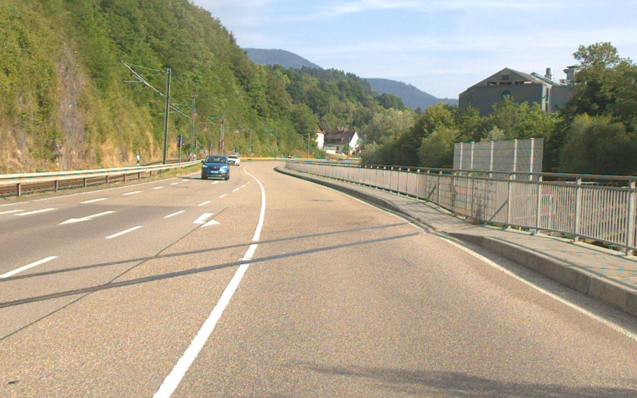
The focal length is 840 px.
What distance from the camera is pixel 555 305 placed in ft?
31.0

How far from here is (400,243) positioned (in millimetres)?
15942

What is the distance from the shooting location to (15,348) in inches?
287

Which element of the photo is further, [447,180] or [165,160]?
[165,160]

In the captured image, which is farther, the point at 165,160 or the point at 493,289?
the point at 165,160

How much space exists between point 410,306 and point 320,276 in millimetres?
2409

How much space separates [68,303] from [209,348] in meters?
2.78

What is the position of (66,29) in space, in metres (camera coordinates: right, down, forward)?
(-20.93, -13.50, 70.72)

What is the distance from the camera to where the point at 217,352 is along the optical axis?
7064 millimetres

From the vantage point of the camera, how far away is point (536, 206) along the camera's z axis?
58.6 feet

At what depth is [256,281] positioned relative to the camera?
11018 mm

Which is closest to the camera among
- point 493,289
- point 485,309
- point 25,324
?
point 25,324

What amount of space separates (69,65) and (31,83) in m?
13.5

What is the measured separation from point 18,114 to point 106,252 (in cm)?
3752

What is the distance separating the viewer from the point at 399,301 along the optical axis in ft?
31.2

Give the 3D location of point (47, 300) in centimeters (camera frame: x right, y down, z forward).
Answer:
(-300, 107, 960)

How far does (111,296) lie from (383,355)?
164 inches

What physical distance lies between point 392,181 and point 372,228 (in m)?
19.5

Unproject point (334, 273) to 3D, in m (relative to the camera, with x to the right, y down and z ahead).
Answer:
(0.23, 0.99, 11.75)

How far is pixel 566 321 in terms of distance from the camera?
331 inches

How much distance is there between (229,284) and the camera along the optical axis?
10776 mm

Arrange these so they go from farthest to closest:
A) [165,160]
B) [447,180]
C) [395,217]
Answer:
[165,160] > [447,180] > [395,217]
